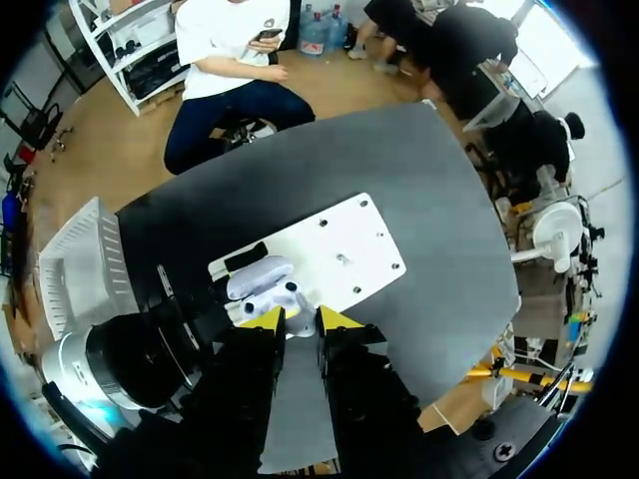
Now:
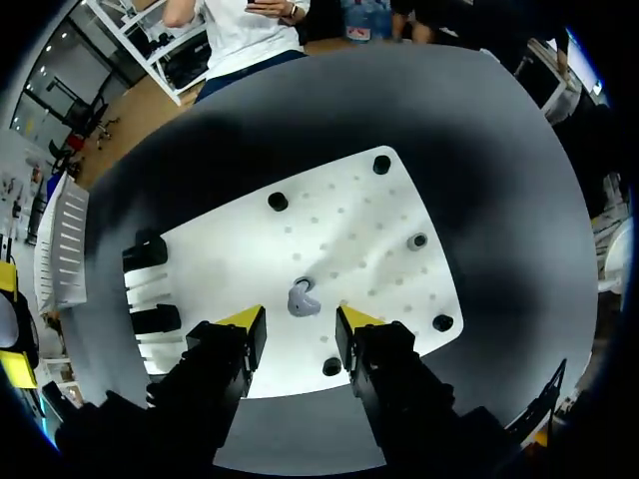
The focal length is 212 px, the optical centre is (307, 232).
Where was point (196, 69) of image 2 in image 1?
[157, 79]
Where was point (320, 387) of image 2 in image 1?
[353, 303]
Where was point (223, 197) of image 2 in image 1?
[287, 220]
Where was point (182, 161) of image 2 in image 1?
[246, 196]
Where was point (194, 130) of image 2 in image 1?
[247, 173]
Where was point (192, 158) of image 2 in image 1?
[254, 195]
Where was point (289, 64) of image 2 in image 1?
[302, 129]
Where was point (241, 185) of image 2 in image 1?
[297, 214]
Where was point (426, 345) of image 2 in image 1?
[391, 277]
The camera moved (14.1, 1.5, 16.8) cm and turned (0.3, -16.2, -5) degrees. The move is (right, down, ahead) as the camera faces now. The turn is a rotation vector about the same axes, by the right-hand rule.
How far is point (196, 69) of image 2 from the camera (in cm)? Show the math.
Match in image 1: (157, 79)
Lens distortion: too large to triangulate
Estimated depth ≈ 110.2 cm
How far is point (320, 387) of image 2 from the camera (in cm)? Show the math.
Match in image 1: (353, 303)
Lens distortion: too large to triangulate
Estimated depth ≈ 12.1 cm
